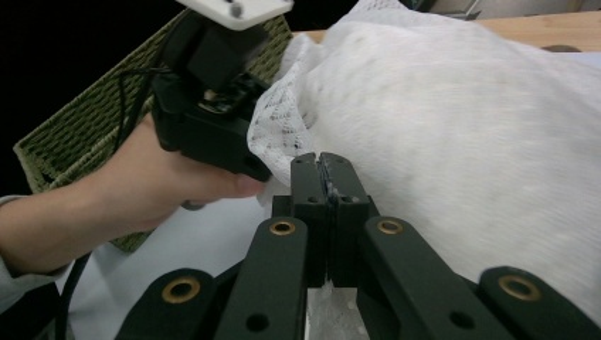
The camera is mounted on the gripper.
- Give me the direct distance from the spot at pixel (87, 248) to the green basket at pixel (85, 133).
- 37.5 centimetres
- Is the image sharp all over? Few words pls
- No, somewhat soft and grainy
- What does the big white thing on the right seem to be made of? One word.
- Fabric
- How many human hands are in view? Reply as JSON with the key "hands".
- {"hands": 1}
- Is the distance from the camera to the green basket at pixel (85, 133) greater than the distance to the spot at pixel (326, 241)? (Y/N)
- Y
